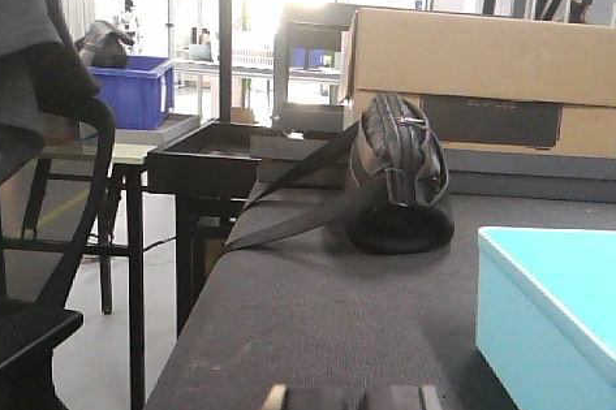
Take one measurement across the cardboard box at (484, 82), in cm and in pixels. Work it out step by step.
Physical size: about 21.0 cm
Endpoints: (478, 149), (490, 17)
Size in pixels = sqrt((490 - 478)^2 + (149 - 17)^2) = 133 px
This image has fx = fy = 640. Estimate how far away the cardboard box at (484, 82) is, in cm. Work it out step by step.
Depth = focal length * physical size / size in pixels = 640 * 21.0 / 133 = 101.1 cm
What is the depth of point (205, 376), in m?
0.467
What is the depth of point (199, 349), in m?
0.506
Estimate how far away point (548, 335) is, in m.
0.379
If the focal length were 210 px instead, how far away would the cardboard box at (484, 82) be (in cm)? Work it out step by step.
Depth = focal length * physical size / size in pixels = 210 * 21.0 / 133 = 33.2 cm
